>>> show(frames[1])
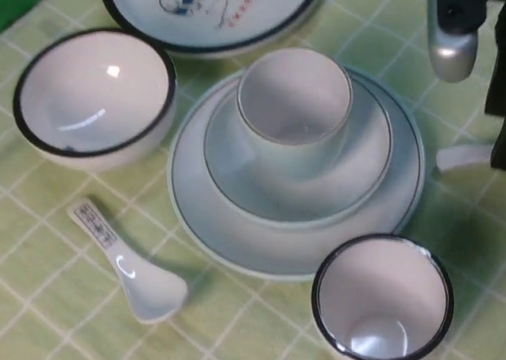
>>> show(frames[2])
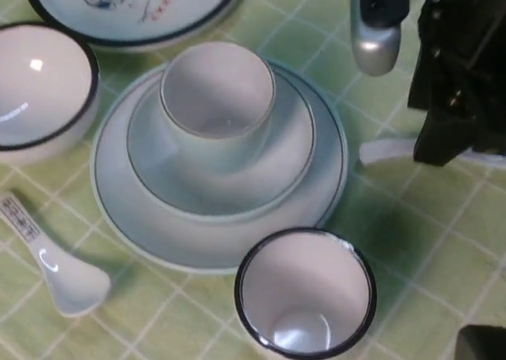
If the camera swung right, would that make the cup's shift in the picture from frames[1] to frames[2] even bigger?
yes
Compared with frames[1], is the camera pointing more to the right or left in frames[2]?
right
